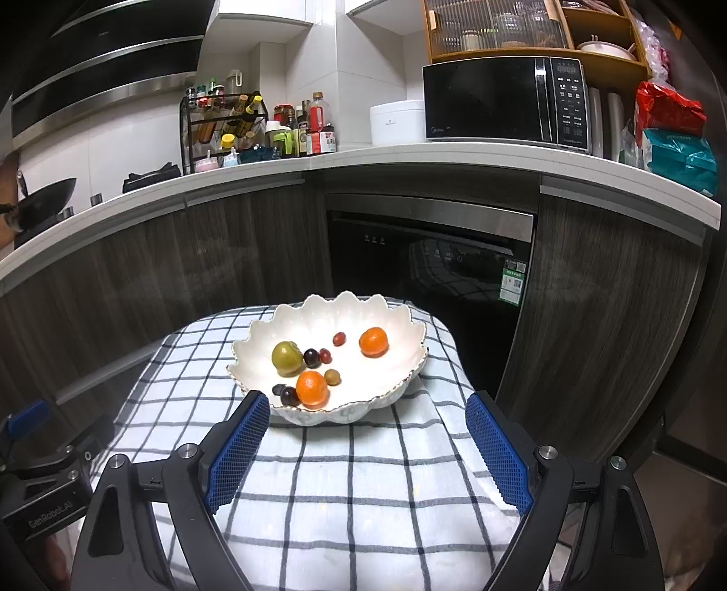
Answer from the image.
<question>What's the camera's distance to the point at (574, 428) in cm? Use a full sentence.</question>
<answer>The point at (574, 428) sits 42.4 cm from the camera.</answer>
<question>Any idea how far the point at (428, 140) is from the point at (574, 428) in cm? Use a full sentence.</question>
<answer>Measured in 3D, the distance from the point at (428, 140) to the point at (574, 428) is 81.9 cm.</answer>
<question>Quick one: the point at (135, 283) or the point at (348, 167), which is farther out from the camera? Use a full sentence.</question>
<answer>For the point at (348, 167) versus the point at (135, 283), the deeper object is the point at (348, 167).</answer>
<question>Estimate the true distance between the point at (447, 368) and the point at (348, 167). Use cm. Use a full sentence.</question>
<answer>The distance from the point at (447, 368) to the point at (348, 167) is 56.5 cm.</answer>
